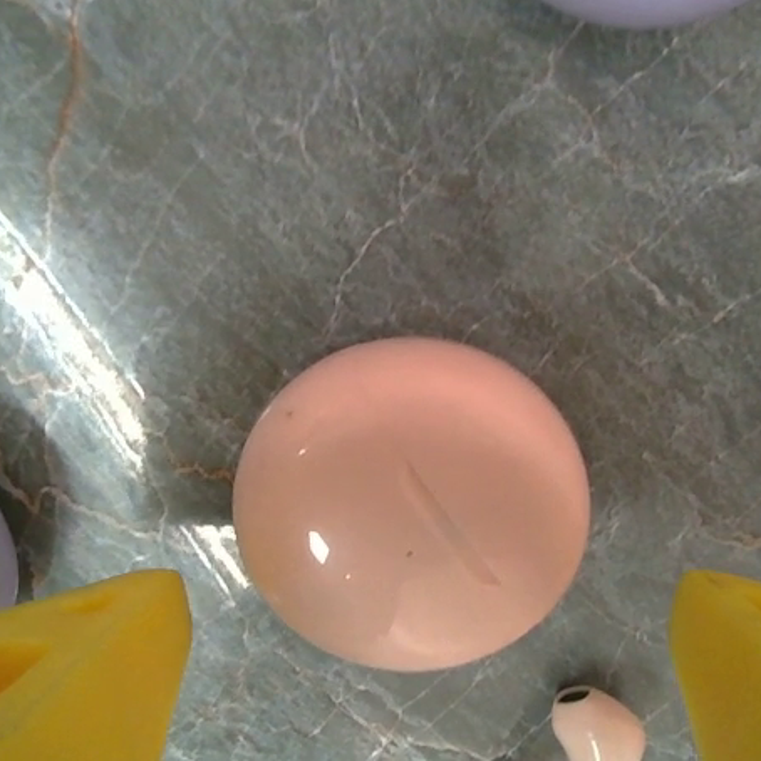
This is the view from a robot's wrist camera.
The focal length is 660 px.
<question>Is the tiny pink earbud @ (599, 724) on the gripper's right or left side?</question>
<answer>Looks like right.</answer>
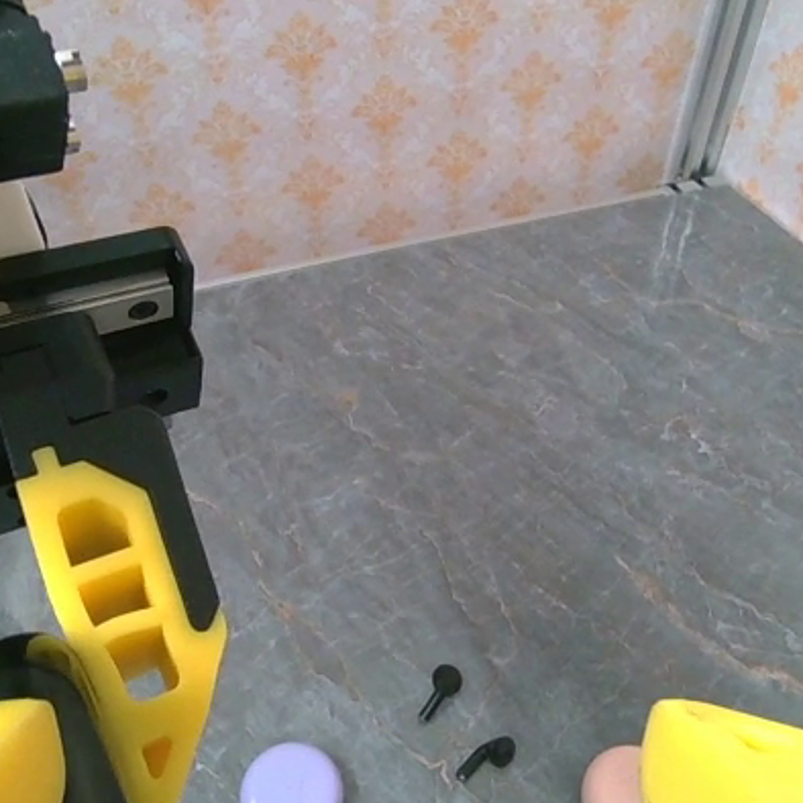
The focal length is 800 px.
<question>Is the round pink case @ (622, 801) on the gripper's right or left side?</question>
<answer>Looks like right.</answer>
